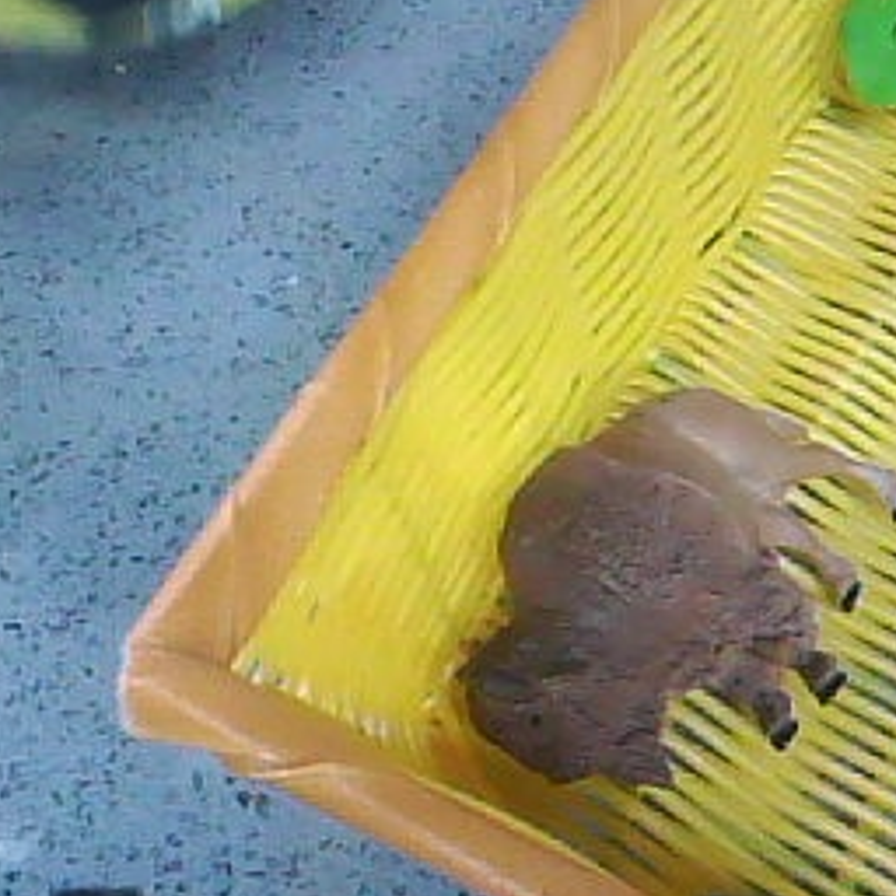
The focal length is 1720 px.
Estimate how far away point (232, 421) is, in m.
0.343
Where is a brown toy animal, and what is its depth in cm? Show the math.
Position in the image: (645, 540)
Edge pixels: (505, 532), (833, 662)
Span in pixels = √((833 - 505)² + (662 - 532)²) = 353 px
Physical span ≈ 5.8 cm
Depth = focal length × physical span / span in pixels = 1720 × 5.8 / 353 = 28.3 cm
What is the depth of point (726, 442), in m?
0.304
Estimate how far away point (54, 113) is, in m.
0.380
